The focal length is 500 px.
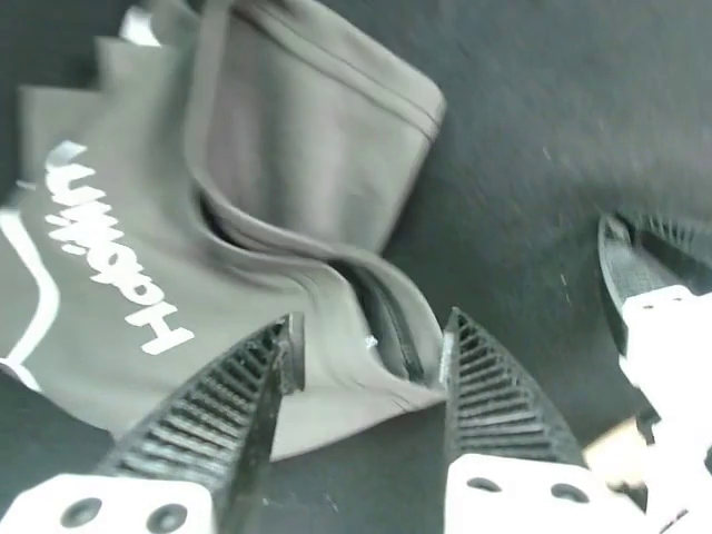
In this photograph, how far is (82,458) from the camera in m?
0.28

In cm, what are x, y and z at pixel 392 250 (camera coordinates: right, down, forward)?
(1.9, -0.9, 25.3)

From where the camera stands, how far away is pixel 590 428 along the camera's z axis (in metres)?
0.25

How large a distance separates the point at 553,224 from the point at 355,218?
0.314 ft

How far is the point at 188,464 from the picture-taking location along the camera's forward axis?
0.07m

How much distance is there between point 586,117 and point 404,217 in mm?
96

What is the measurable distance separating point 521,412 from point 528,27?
0.701 feet

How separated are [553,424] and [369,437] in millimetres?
199

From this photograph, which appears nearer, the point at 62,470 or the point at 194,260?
the point at 194,260

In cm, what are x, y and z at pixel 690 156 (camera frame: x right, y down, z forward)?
(15.4, -5.1, 23.2)

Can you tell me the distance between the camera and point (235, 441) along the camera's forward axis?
2.88 inches

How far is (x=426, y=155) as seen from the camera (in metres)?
0.24

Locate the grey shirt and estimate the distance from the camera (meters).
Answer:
(279, 167), 0.250 meters

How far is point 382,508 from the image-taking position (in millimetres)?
263

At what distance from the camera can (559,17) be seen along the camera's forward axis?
9.18 inches

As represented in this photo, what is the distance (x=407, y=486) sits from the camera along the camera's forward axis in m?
0.26
